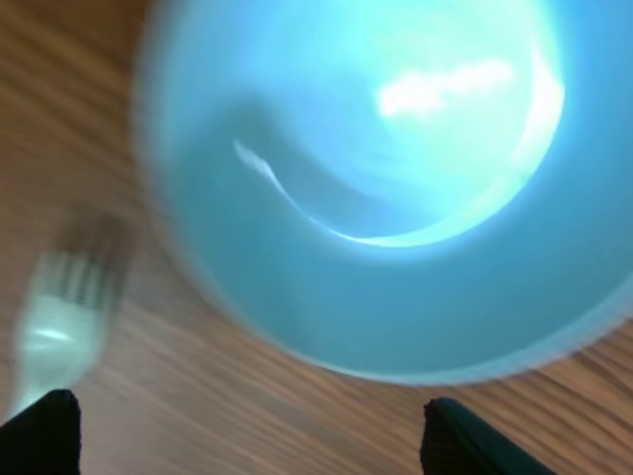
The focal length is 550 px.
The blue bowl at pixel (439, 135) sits 16.3 centimeters from the camera.
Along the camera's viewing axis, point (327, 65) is 15.3 centimeters out.
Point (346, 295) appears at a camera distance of 16.3 centimeters.
